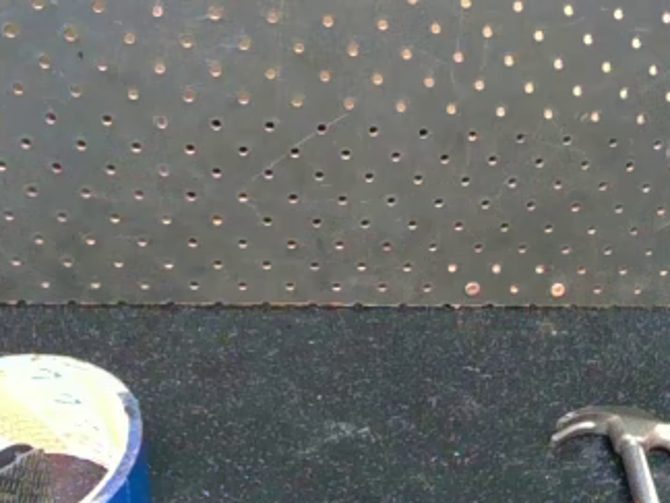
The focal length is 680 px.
Operator: In a left-right mirrored copy of the photo, which side of the hammer at (x=633, y=429) is the tape roll at (x=42, y=402) on, left or right?
Robot: right
Operator: For someone looking through this camera's viewfinder, is the tape roll at (x=42, y=402) on their right or left?
Robot: left
Operator: The hammer at (x=633, y=429) sits toward which compass direction, east or west, if this photo was taken with the camera level and looking south?
Robot: west
